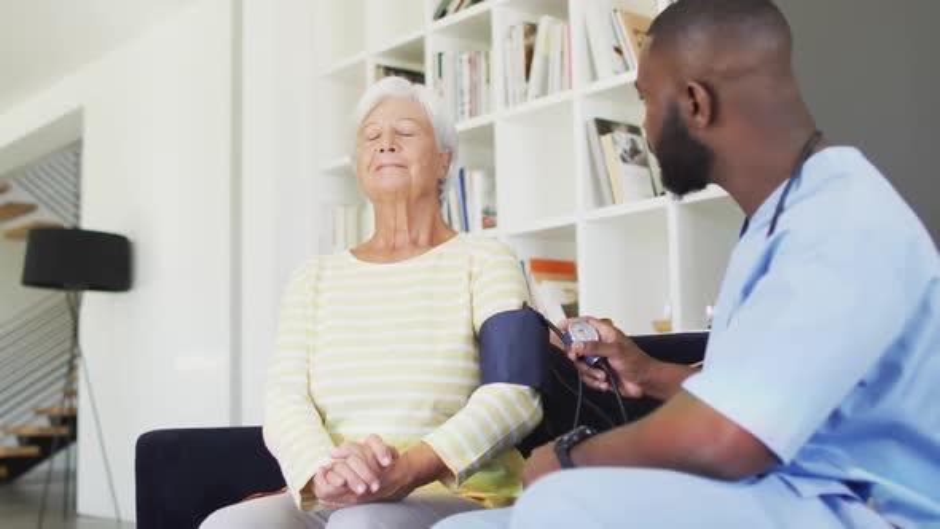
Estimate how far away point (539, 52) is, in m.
3.477
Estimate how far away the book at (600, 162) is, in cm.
324.0
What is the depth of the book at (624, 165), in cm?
321.1
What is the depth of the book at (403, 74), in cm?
419.9
